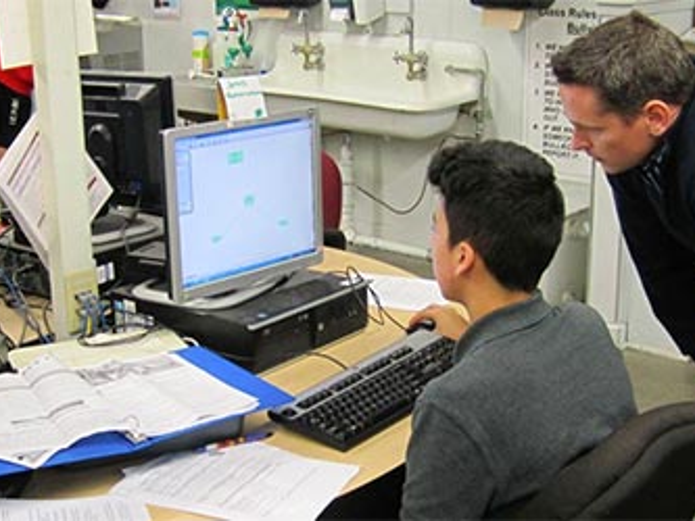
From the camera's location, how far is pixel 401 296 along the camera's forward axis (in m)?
2.53

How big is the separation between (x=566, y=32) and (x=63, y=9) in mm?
2449

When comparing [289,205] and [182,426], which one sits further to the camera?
[289,205]

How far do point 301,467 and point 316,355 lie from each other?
49 centimetres

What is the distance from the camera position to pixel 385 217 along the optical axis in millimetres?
5214

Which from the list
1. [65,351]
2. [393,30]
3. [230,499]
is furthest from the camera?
[393,30]

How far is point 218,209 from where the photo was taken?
214cm

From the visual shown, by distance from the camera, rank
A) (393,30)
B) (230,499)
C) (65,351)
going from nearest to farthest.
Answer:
(230,499) → (65,351) → (393,30)

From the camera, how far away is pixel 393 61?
479 centimetres

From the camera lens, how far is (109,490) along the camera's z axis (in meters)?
1.64

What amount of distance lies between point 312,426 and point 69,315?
0.62 m

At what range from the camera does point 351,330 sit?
2298mm

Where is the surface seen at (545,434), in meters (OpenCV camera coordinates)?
(0.26, 0.23, 1.44)

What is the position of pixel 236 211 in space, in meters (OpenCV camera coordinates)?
(-0.22, -0.10, 2.18)

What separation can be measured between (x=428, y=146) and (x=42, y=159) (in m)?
2.99

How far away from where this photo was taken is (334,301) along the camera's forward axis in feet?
7.33

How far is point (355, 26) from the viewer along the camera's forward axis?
4.92 meters

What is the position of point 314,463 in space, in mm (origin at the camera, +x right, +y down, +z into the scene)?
(-53, 319, 1729)

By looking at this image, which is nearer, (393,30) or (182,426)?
(182,426)

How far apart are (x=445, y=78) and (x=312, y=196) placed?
8.17 ft

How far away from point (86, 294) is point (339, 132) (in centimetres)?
307

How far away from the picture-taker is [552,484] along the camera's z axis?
1393 millimetres

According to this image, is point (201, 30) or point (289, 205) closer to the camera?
point (289, 205)
